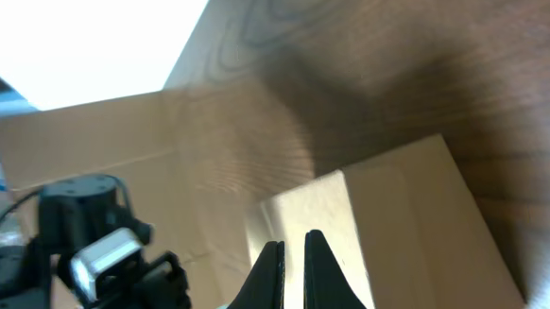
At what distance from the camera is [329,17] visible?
28.8cm

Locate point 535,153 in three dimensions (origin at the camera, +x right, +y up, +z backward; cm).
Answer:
(15.5, 0.1, -17.7)

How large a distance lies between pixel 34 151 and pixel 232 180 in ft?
2.219

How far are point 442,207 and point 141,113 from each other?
1.052 m

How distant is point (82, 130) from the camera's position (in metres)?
0.982

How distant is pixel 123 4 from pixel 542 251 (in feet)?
1.901

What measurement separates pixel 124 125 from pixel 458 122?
104.9 centimetres

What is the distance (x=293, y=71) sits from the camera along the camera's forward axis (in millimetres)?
362

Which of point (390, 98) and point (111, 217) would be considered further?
point (111, 217)

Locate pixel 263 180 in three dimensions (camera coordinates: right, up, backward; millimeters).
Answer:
(-19, -43, -520)

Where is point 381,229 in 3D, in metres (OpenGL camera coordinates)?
(0.058, -0.040, -0.165)

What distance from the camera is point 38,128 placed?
0.918m

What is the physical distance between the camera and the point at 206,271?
111.9cm

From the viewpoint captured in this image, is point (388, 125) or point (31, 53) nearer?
point (388, 125)

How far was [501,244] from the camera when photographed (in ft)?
0.684

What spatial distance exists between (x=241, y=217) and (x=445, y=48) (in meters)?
0.550

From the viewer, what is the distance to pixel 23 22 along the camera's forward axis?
18.41 inches

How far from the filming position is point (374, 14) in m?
0.245

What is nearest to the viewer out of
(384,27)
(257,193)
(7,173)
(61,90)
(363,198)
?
(363,198)

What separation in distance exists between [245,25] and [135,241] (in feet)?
1.047

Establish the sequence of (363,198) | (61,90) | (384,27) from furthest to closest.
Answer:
(61,90), (384,27), (363,198)

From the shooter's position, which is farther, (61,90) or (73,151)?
(73,151)

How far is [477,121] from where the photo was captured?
7.84 inches
